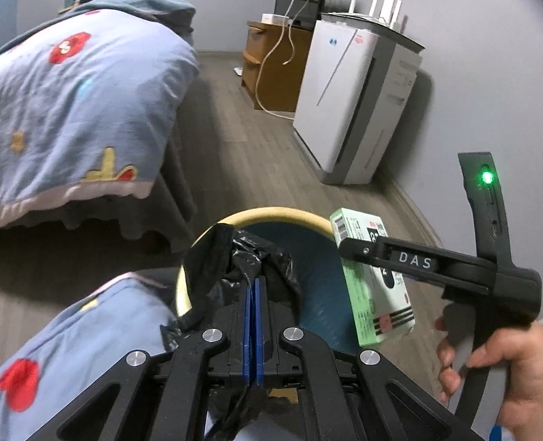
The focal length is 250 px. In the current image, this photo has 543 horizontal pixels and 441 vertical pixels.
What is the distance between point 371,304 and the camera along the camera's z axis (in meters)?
0.185

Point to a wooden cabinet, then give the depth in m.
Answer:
(274, 62), 1.059 m

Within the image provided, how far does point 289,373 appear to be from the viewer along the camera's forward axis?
0.210 ft

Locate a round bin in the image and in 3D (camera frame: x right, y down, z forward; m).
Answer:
(278, 215), at (0.010, -0.008, 0.355)

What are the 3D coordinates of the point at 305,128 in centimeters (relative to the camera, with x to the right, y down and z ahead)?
(14.3, -38.1, 97.1)

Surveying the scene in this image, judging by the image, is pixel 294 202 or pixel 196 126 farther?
pixel 196 126

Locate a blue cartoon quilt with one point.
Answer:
(55, 102)

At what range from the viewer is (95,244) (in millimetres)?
531

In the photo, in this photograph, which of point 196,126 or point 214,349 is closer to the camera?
point 214,349

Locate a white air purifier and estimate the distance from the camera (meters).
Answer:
[346,102], 0.675 meters

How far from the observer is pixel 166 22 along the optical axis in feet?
1.201

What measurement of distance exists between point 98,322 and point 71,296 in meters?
0.349

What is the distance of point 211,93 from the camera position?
53.84 inches

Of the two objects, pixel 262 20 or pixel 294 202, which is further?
pixel 262 20

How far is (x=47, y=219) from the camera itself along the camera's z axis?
36.2 cm

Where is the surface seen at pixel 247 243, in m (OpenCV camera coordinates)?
(-0.014, 0.014, 0.146)

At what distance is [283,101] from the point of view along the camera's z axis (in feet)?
4.102

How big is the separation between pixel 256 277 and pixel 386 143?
867 mm

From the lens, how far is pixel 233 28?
207.0cm

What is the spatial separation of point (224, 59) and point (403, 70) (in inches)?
86.56

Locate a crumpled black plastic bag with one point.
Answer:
[230,258]

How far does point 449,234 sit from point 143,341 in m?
0.846
